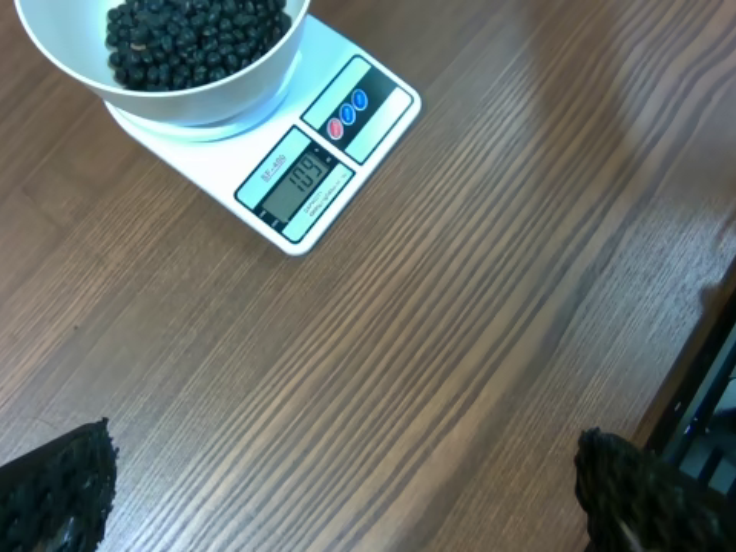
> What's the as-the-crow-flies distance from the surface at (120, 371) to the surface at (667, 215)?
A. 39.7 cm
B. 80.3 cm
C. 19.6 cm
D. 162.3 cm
A. 39.7 cm
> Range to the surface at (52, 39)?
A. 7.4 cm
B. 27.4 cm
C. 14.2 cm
B. 27.4 cm
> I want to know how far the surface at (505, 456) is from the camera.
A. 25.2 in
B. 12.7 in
B. 12.7 in
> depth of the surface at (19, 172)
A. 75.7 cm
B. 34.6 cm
B. 34.6 cm
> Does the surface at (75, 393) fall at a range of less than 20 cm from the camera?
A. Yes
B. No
B. No
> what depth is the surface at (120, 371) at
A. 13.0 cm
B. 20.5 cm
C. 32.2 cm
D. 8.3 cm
C. 32.2 cm
